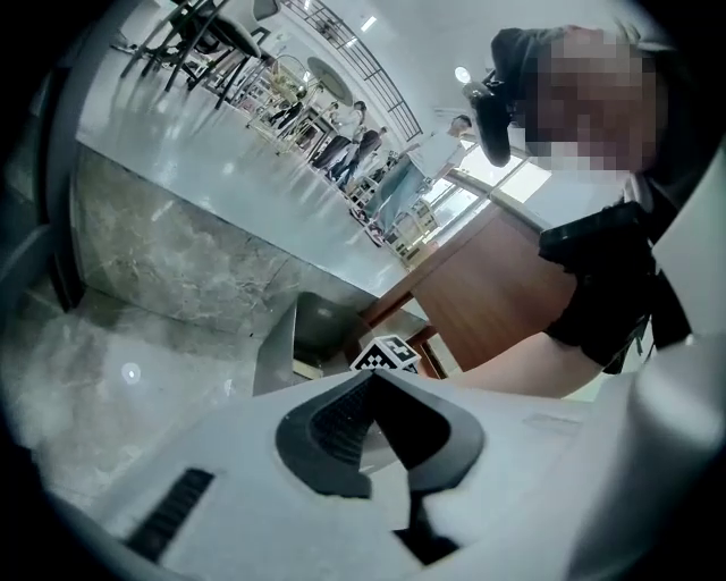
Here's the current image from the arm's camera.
* **distance from camera to the spot at pixel [479, 202]:** 3.30 metres
* **distance from the spot at pixel [455, 208] to the spot at pixel [213, 288]:** 4.55 metres
* **camera range gap the spot at pixel [471, 168] over the spot at pixel [213, 288]:** 3.39 metres
* **the spot at pixel [455, 208] depth value:** 3.65 metres
* **distance from camera to the spot at pixel [369, 333]:** 0.53 metres
